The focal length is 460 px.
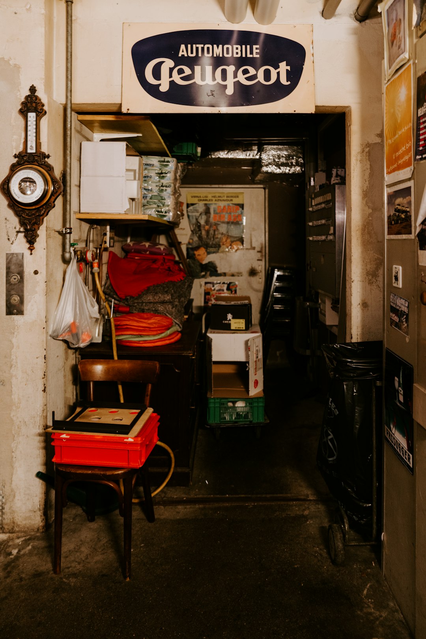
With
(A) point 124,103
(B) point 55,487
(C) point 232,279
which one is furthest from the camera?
(C) point 232,279

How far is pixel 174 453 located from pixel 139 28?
247 centimetres

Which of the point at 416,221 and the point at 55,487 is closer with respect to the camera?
the point at 416,221

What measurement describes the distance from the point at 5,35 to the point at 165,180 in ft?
4.23

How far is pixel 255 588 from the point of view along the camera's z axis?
2.01 meters

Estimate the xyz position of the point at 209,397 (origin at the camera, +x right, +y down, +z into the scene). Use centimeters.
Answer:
(-3, 60, 351)

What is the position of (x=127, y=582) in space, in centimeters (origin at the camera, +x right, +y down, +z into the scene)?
(-38, 118, 204)

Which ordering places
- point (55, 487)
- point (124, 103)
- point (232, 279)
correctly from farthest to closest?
point (232, 279) > point (124, 103) > point (55, 487)

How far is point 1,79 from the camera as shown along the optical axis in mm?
2332

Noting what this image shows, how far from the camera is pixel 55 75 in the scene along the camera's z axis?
248 centimetres

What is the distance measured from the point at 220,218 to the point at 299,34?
3.08 m

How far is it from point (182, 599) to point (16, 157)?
2.25 meters

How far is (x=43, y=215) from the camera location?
237 cm

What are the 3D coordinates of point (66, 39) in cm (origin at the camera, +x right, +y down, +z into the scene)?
(-78, -148, 242)

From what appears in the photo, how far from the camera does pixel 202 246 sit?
5.55m

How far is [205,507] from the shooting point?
2668mm

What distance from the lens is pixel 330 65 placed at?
249 centimetres

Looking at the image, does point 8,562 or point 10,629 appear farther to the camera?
point 8,562

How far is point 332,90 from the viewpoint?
2488mm

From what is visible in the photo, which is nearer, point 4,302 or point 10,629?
point 10,629

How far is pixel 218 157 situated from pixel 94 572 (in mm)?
4559

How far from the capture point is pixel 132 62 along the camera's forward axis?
8.09 ft

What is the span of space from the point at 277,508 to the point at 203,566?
0.65 metres
